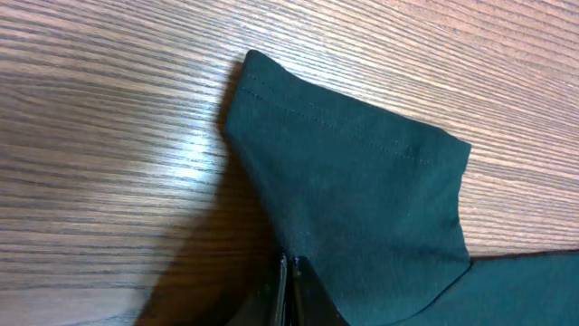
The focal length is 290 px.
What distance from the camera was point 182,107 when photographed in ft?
0.453

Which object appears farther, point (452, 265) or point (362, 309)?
point (452, 265)

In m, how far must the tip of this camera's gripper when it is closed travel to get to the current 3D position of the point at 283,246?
0.062

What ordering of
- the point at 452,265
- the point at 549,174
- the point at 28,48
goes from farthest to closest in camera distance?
the point at 549,174
the point at 452,265
the point at 28,48

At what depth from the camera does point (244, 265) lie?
0.152 meters

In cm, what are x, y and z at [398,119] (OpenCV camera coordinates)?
(6.6, -2.7, 17.9)

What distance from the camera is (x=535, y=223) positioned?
0.243 m

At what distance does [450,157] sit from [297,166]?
0.354 feet

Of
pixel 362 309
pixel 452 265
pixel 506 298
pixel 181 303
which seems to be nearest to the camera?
pixel 181 303

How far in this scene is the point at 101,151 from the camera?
4.97 inches

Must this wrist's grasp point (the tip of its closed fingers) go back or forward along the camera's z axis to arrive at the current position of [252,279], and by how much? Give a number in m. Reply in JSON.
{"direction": "forward", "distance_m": 0.058}

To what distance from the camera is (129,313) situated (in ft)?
0.434

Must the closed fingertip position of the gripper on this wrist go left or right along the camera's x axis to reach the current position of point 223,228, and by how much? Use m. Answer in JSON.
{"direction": "left", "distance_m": 0.032}

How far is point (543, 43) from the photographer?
0.239 meters

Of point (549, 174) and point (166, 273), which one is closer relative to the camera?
point (166, 273)

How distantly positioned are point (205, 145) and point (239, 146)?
16mm

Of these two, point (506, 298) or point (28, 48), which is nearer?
point (28, 48)

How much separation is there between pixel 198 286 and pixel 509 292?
232 millimetres

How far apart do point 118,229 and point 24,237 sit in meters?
0.033

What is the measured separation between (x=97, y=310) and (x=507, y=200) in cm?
27.6

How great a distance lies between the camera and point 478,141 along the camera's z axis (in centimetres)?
21.4

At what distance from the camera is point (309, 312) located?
2.31 inches

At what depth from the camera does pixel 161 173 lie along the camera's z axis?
13.5 centimetres

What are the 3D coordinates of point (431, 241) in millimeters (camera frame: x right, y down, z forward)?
(93, 51, 193)

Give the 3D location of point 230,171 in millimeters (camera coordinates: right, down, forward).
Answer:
(-30, 4, 147)

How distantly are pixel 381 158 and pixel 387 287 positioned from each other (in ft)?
0.264

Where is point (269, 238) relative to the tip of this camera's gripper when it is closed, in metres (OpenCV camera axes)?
(-0.010, 0.006, 0.060)
